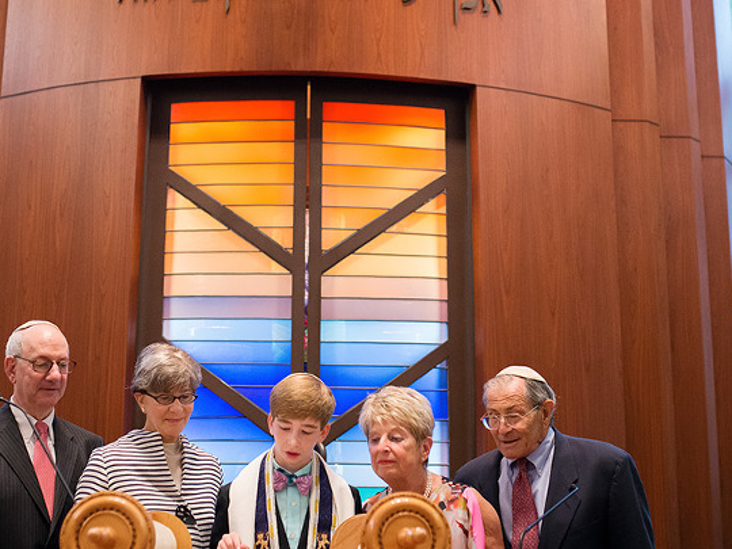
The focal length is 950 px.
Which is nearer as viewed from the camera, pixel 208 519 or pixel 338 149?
pixel 208 519

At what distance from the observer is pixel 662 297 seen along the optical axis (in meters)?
4.50

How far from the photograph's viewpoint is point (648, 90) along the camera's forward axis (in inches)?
184

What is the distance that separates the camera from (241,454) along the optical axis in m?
4.21

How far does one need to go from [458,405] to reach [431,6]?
1843 mm

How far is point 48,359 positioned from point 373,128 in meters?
2.13

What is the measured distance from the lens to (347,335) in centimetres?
432

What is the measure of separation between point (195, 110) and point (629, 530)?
272 cm

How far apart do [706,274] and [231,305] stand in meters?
2.31

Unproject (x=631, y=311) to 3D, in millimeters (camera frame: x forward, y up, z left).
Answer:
(4450, -167, -1215)

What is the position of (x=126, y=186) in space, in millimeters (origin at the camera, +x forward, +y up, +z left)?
(4194, 394, 1071)

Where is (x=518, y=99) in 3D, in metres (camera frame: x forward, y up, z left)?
(4.45, 0.81, -0.71)

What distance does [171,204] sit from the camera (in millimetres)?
4359

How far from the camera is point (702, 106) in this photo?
499 cm

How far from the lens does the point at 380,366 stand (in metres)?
4.32

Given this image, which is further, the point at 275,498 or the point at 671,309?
the point at 671,309

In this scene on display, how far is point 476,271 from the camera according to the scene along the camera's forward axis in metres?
4.34

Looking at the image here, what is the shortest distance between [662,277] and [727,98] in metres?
1.21

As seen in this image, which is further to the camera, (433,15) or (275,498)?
(433,15)

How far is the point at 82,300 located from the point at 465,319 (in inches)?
68.1

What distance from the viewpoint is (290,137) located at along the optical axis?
438 cm
